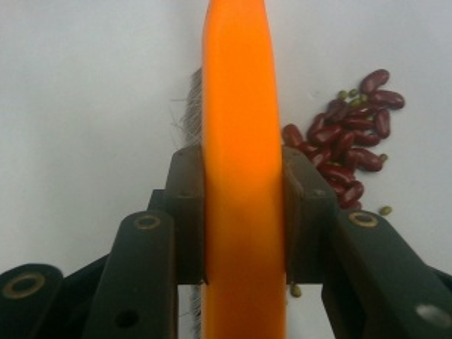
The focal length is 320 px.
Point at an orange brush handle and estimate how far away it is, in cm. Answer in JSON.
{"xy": [244, 300], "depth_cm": 7.7}
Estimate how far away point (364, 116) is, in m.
0.151
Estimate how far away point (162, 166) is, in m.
0.157
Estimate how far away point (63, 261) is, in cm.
15.1
